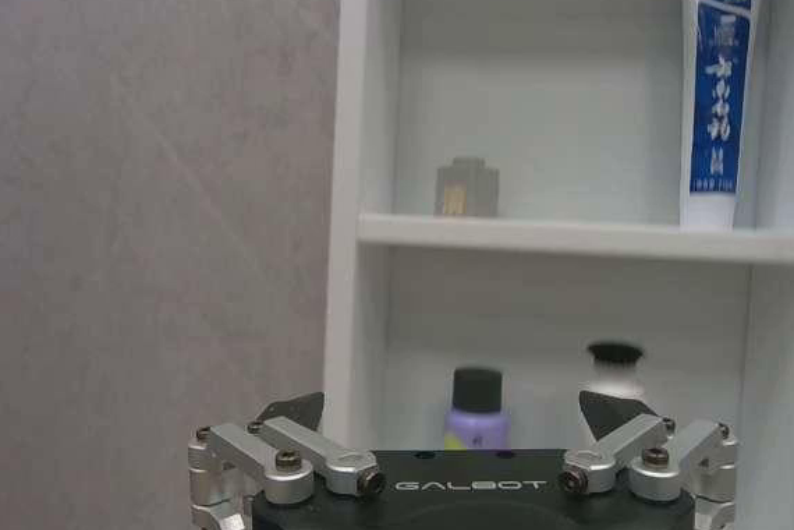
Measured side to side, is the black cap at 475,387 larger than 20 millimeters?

Yep

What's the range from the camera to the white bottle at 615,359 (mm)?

342 millimeters

